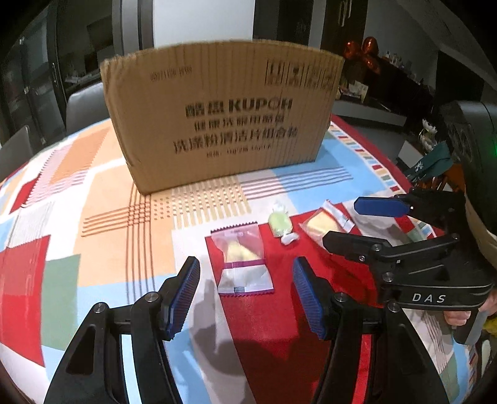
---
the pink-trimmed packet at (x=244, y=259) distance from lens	14.6 centimeters
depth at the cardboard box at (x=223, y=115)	15.7 centimeters
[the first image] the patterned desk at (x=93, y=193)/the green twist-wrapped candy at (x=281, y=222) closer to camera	The green twist-wrapped candy
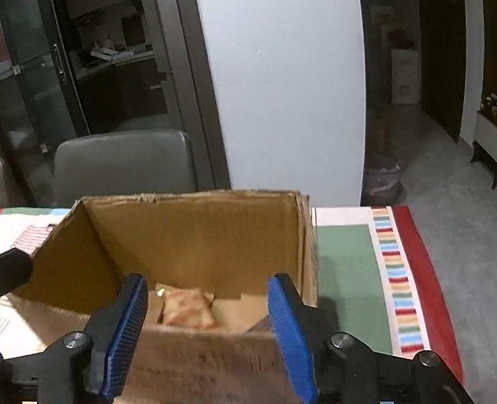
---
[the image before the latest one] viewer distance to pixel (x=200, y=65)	11.2 centimeters
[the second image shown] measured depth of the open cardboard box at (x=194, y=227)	29.9 centimeters
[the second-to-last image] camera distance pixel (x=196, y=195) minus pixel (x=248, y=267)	5.9 centimeters
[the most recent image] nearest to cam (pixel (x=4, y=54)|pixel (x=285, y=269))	Pixel (x=285, y=269)
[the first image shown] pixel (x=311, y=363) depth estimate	10.3 centimeters
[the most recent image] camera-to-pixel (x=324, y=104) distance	115.4 centimeters
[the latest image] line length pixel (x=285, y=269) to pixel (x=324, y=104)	98.2 centimeters
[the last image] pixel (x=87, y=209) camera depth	30.2 centimeters
